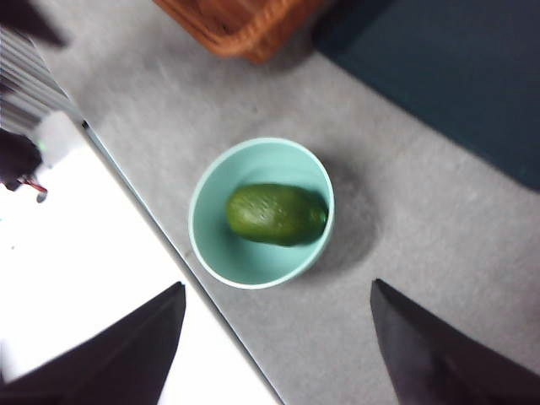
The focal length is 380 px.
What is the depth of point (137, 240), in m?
0.393
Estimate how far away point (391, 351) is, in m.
0.104
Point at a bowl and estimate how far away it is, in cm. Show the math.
Pixel: (242, 263)
Opposite edges: (261, 138), (261, 288)
Size in pixels = 288 − 138 = 150 px
Actual size ≈ 12.0 cm
Depth = focal length × actual size ÷ size in pixels = 380 × 12.0 ÷ 150 = 30.4 cm
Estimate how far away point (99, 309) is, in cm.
38.5
